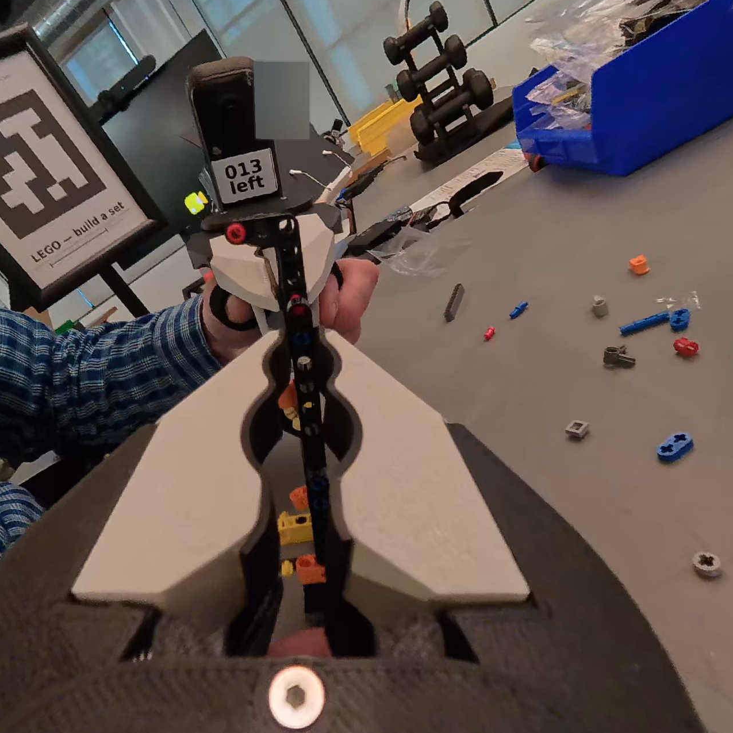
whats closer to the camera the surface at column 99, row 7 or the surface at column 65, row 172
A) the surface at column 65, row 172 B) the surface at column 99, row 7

A

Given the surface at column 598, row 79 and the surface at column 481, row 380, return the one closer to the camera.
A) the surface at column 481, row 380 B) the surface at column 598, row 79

A

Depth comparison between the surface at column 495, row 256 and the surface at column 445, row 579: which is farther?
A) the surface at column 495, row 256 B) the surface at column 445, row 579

A

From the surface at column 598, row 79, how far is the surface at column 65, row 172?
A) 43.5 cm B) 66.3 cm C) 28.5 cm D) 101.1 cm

B

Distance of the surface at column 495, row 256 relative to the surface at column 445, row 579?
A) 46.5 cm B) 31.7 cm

A

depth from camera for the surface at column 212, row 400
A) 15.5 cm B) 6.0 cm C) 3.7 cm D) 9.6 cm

D

